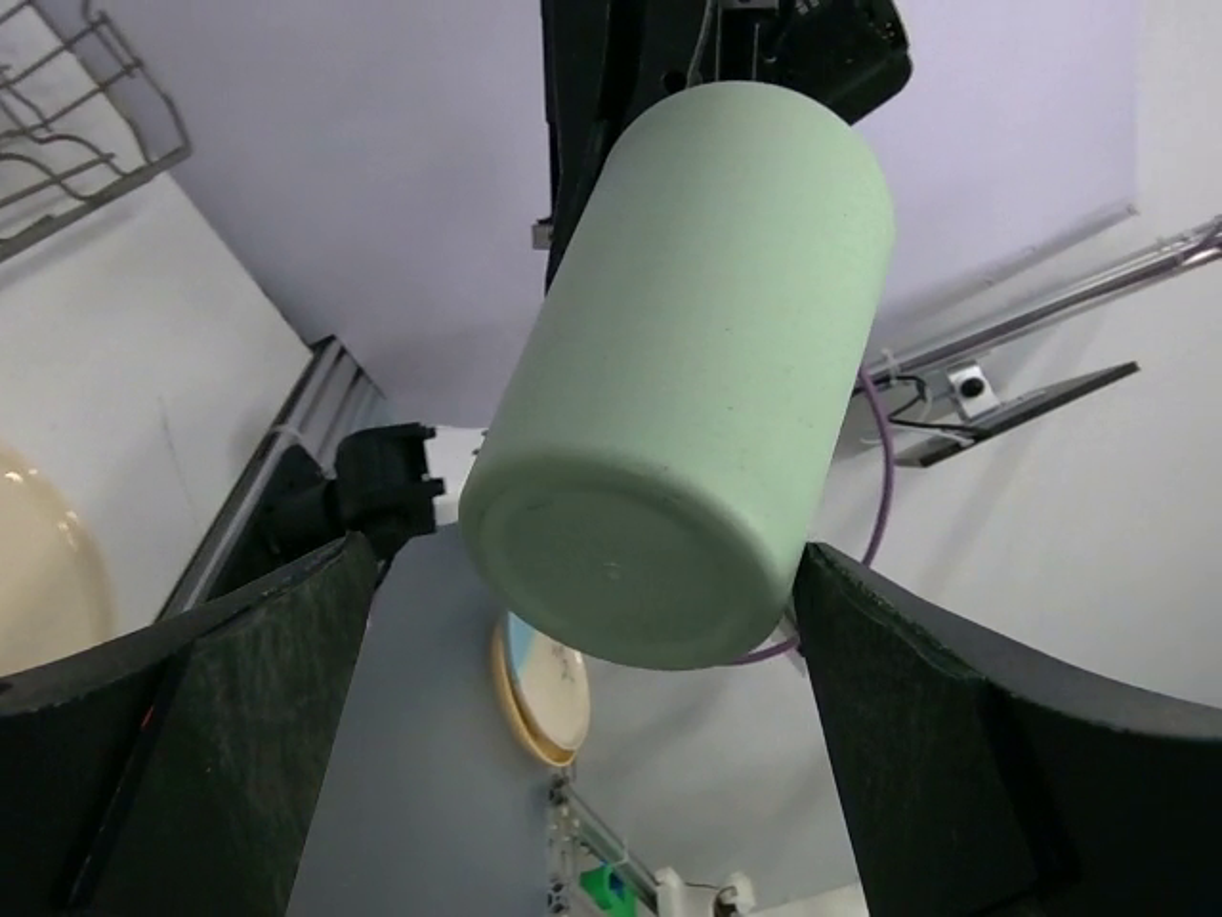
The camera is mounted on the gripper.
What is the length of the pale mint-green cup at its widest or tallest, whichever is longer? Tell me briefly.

Somewhere around 131 mm.

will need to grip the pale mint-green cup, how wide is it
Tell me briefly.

My estimate is 62 mm.

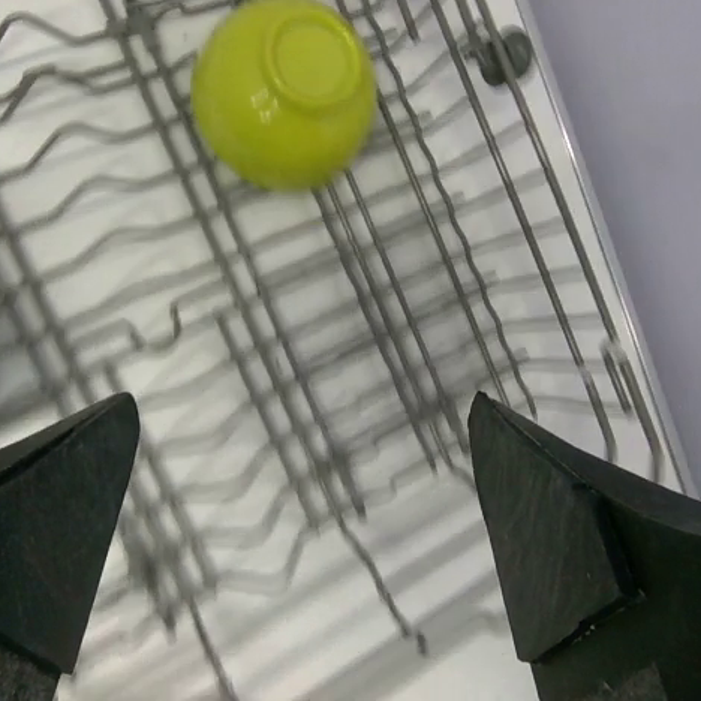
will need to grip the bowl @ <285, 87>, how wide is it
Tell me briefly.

My estimate is 97 mm.

